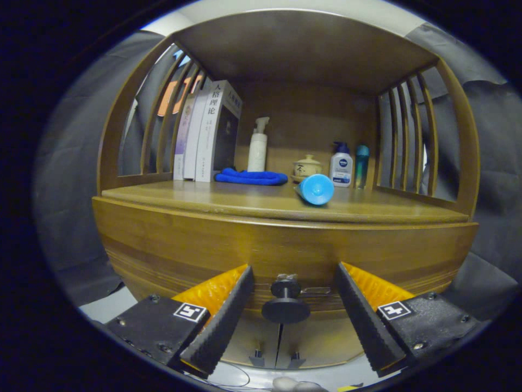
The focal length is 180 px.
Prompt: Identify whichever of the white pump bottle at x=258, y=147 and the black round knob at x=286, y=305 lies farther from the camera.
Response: white pump bottle

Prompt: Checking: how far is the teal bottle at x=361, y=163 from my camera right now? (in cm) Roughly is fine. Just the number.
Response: 42

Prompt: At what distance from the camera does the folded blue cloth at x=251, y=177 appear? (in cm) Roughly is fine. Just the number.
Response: 35

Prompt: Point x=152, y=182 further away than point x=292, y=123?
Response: no

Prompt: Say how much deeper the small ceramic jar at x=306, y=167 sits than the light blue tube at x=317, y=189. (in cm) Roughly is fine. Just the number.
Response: 24

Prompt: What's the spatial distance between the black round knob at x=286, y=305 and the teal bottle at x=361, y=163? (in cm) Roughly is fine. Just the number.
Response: 46

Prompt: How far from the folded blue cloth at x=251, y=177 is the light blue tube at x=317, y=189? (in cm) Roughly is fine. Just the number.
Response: 21

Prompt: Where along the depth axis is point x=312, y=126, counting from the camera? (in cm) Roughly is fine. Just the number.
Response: 45

